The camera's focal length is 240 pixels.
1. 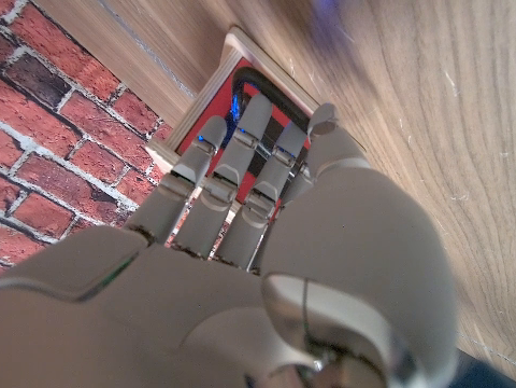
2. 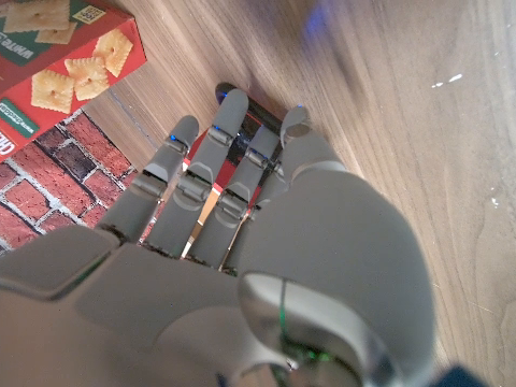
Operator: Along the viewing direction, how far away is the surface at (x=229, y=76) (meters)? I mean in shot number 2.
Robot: 0.22
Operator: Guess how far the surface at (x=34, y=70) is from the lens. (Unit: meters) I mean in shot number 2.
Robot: 0.19
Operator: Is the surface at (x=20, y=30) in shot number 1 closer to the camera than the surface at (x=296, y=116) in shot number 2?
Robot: No.
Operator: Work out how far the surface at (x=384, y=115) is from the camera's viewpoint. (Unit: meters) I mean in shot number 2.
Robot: 0.17
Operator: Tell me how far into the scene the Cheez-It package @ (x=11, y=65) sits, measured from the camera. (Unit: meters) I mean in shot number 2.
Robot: 0.19
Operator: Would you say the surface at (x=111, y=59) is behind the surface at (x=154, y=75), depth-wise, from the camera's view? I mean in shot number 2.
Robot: No.
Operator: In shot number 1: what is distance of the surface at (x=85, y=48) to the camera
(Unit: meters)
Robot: 0.47
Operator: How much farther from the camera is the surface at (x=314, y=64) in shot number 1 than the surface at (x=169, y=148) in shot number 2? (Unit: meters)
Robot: 0.04
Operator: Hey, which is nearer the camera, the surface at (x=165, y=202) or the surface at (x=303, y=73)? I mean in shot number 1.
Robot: surface at (x=165, y=202)
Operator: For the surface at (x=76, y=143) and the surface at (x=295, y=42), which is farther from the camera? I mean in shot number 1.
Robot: surface at (x=76, y=143)
